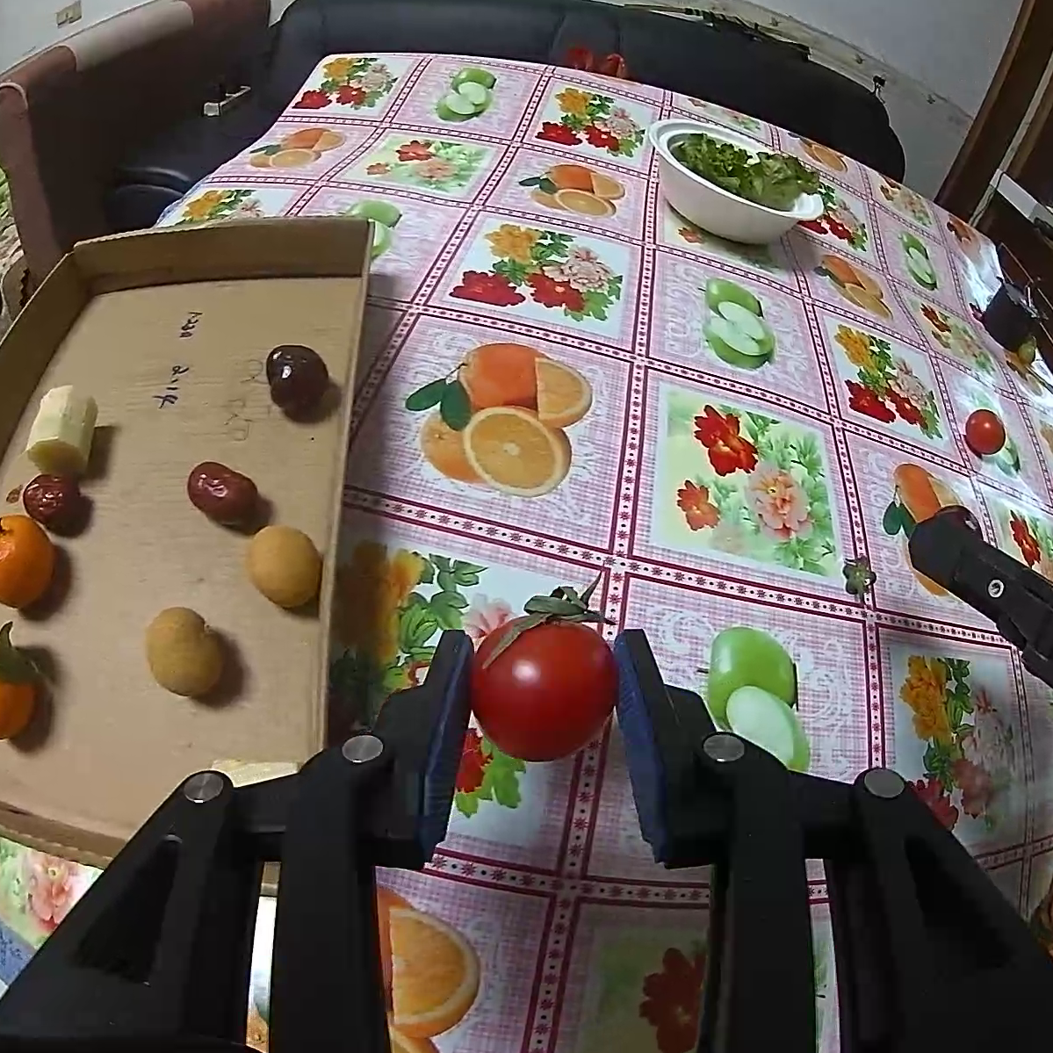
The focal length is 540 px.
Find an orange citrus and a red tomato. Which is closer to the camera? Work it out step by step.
Orange citrus: pixel (516, 455), depth ≈ 23.0 cm
Red tomato: pixel (546, 696), depth ≈ 10.1 cm
Comparison: 10.1 < 23.0
Closer to the camera: red tomato
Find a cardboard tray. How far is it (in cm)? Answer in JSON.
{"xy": [165, 324], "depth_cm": 23.1}
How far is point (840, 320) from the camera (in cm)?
33.7
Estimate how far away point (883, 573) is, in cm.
22.6
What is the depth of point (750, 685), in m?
0.189
